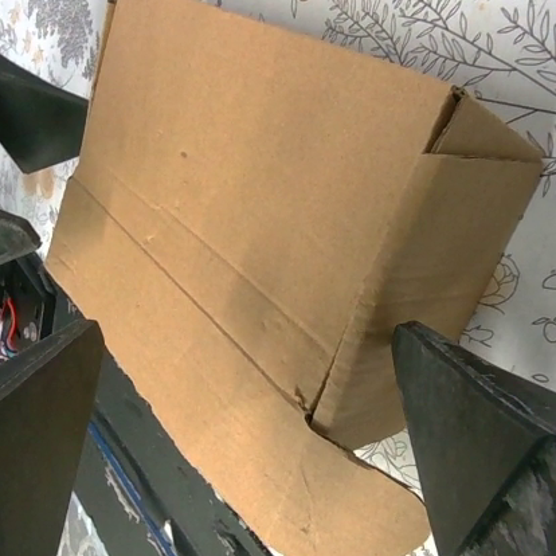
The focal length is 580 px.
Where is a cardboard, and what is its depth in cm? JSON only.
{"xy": [301, 188], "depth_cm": 16.0}
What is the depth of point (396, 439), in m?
0.20
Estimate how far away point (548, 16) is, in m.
0.16
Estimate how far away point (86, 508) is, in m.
0.39
